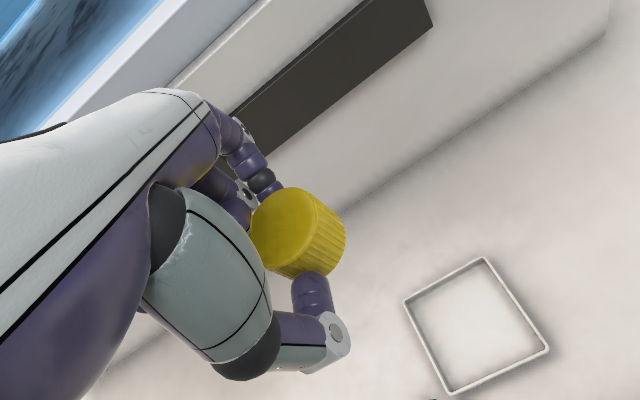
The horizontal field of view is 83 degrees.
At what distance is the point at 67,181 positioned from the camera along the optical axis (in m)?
0.061

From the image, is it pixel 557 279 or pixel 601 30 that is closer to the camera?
pixel 557 279

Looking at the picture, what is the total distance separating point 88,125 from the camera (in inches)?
3.16

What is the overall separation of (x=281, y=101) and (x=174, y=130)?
23.8 cm

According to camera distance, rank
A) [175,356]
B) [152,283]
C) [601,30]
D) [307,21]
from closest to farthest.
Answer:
[152,283], [307,21], [601,30], [175,356]

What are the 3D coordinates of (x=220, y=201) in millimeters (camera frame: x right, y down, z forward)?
(-42, 1, 153)

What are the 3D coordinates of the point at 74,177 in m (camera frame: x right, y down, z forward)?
(-0.042, -0.004, 0.062)

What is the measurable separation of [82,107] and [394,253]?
346 millimetres

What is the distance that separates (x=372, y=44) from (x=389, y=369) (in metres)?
0.326

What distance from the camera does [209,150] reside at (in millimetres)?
109

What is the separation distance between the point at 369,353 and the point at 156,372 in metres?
0.369

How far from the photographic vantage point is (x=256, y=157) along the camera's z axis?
167 millimetres

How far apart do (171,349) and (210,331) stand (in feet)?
1.866

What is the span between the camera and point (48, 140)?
0.069 m

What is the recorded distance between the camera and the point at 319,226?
142mm

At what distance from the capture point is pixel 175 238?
0.258 ft

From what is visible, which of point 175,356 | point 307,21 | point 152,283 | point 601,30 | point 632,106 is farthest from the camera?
point 175,356

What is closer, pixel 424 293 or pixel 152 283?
pixel 152 283

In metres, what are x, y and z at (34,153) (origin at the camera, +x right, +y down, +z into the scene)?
(-0.049, -0.008, 0.062)

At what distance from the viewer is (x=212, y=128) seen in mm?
115

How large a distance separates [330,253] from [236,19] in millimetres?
215

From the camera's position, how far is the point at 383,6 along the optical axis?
28.7 centimetres

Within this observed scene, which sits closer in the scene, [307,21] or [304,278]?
[304,278]
